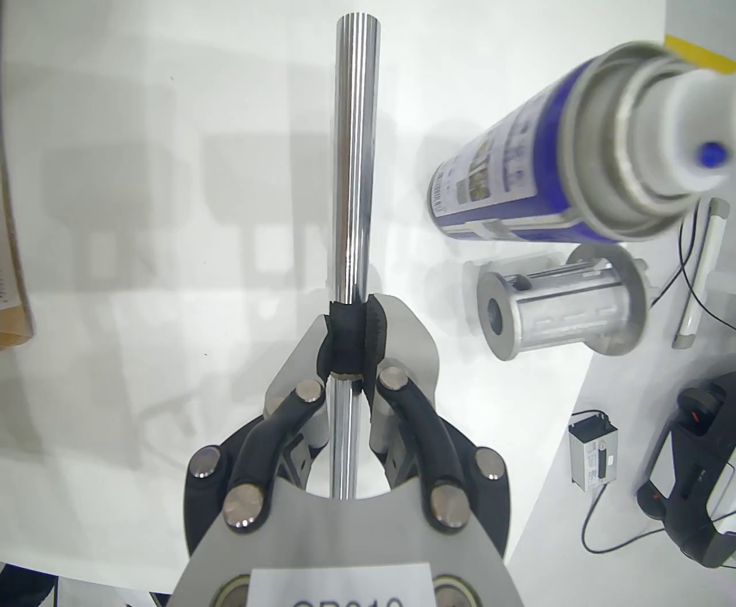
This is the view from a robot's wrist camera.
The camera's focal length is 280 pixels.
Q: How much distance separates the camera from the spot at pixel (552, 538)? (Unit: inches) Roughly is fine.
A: 39 in
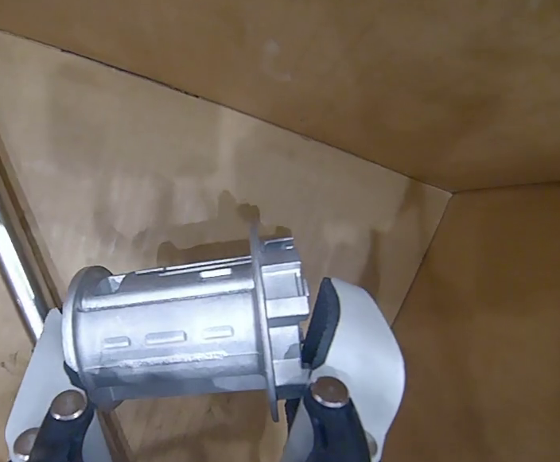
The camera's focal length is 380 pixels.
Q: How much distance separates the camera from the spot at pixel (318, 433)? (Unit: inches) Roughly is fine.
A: 3 in
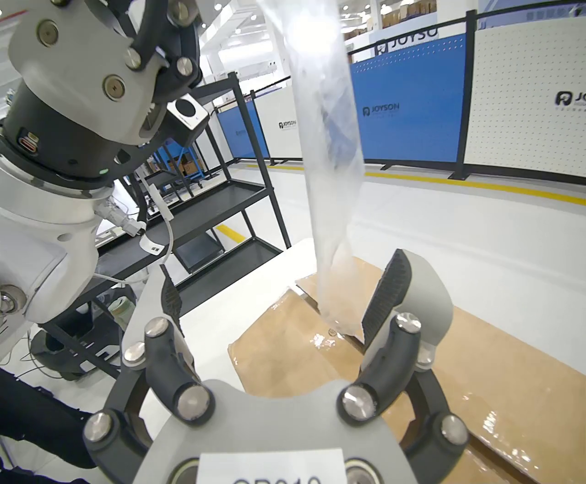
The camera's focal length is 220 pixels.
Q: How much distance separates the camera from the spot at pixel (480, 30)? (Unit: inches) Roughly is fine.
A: 49 in
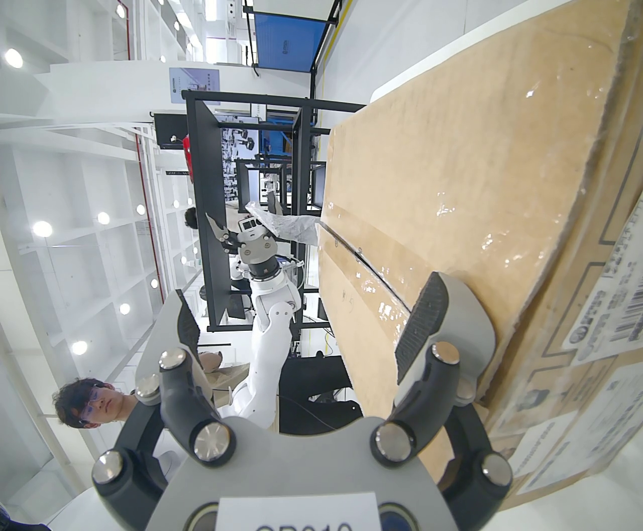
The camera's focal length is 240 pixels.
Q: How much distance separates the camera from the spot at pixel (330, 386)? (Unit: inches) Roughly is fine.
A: 39 in
